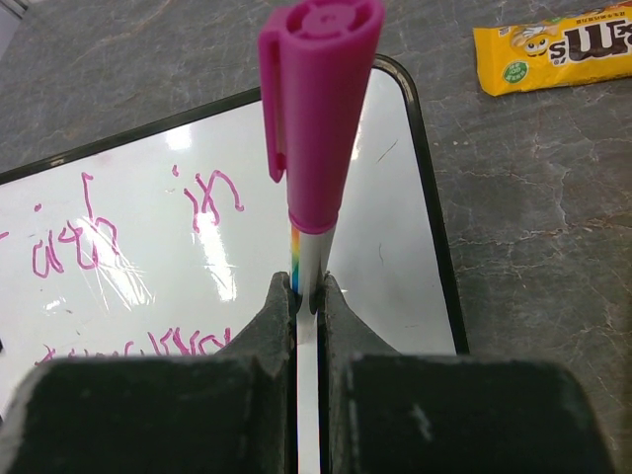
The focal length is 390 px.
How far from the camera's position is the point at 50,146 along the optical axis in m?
0.474

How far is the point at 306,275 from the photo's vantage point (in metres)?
0.105

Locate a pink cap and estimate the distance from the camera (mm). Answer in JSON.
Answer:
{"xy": [316, 109], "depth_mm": 50}

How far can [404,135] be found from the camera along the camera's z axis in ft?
0.530

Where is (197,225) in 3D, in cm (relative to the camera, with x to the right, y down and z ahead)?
(-5.7, -0.6, 18.8)

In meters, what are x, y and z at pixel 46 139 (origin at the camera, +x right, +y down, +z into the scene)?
(-0.338, -0.124, 0.483)

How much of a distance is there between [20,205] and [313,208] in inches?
8.18

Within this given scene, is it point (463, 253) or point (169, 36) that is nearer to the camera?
point (463, 253)

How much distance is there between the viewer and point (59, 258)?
0.210m

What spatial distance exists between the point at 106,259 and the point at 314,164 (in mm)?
183

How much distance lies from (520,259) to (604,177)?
73 millimetres

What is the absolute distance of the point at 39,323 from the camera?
8.85 inches

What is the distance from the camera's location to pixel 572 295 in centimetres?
22.3

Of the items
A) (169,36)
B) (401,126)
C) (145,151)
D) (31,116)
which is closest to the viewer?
(401,126)

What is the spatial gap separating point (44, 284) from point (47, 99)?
1.394ft

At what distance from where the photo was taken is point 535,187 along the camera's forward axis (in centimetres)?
25.1

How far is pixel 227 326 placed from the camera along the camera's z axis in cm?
19.8

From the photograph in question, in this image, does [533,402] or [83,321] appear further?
[83,321]

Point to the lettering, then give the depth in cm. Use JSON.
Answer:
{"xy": [89, 237], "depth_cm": 20.2}
